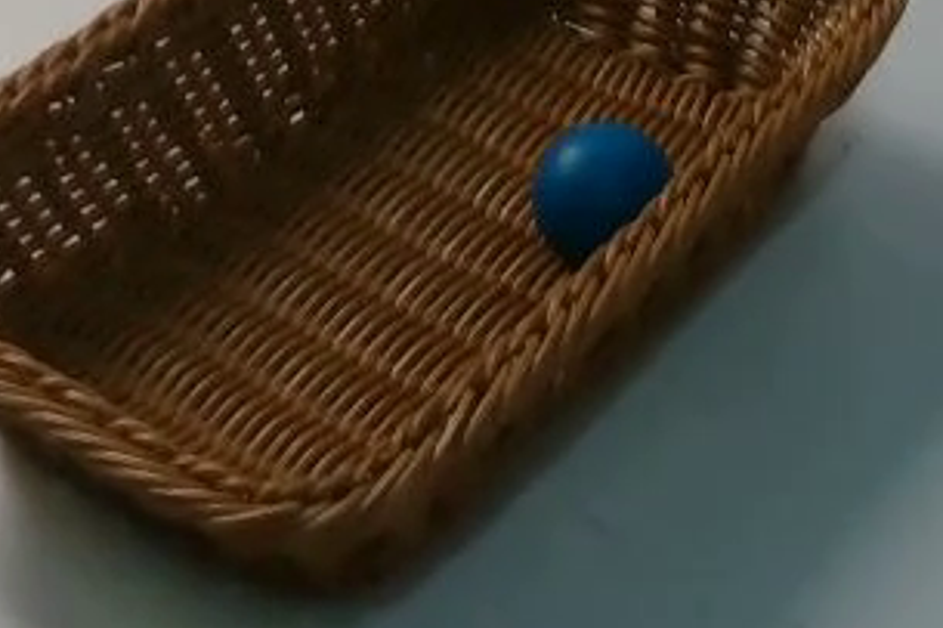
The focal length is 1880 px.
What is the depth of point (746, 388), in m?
0.553
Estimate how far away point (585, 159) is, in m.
0.551
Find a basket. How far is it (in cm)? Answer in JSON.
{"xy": [224, 255], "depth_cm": 58.1}
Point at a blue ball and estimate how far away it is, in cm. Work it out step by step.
Pixel: (601, 171)
Edges: (538, 226), (645, 136)
Apparent span = √((645 − 538)² + (226 − 136)²) = 140 px
Real span ≈ 4.1 cm
Distance from the camera = focal length × real span / apparent span = 1880 × 4.1 / 140 = 55.1 cm
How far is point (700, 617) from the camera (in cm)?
49.6
